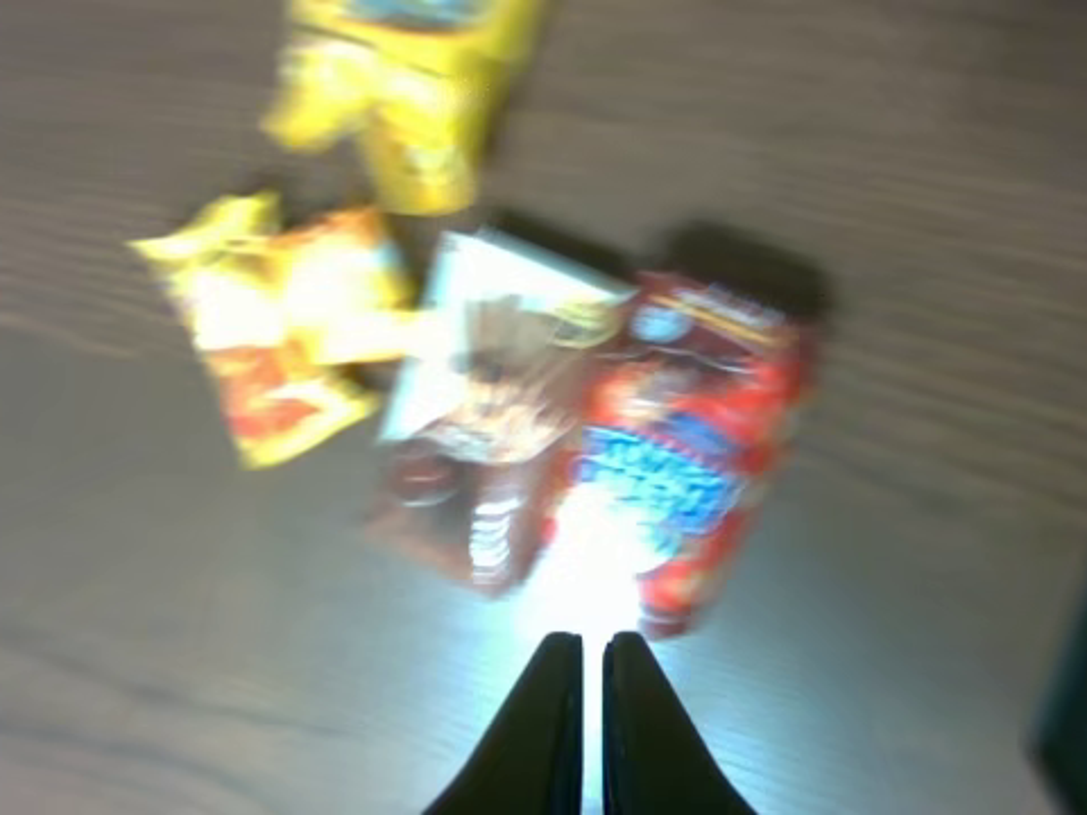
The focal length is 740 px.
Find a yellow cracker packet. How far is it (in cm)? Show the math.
Position in the image: (288, 404)
Edges: (199, 214), (315, 445)
Size in pixels = √((315 - 199)² + (445 - 214)²) = 258 px
Real size ≈ 12.4 cm
Distance = focal length · real size / size in pixels = 740 · 12.4 / 258 = 35.6 cm
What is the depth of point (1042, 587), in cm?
30.2
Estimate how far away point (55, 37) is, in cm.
37.9
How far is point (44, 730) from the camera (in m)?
0.459
